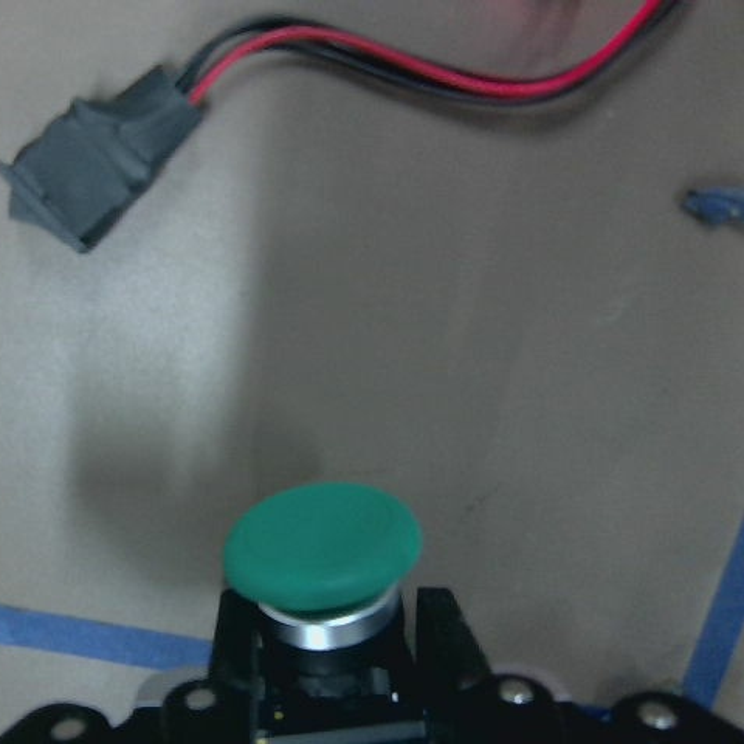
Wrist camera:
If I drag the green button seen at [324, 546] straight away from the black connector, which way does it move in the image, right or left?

Right.

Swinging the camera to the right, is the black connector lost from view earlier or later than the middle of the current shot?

Earlier.

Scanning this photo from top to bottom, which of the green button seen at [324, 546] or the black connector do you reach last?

The green button.

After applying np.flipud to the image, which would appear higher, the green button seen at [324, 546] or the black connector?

The green button.

